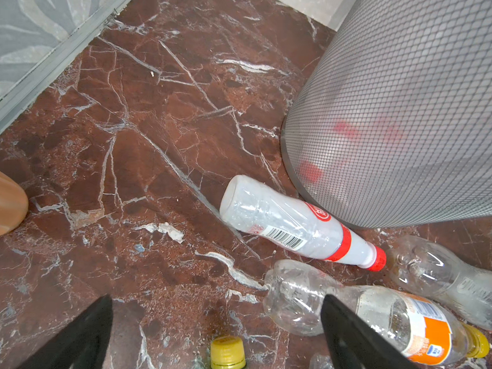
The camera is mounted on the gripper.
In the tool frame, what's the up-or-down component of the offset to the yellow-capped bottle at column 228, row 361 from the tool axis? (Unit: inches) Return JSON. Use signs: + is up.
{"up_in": -4.4}
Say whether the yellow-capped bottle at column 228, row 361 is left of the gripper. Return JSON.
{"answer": false}
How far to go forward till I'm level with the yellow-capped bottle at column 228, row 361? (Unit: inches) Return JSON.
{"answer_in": 1.4}
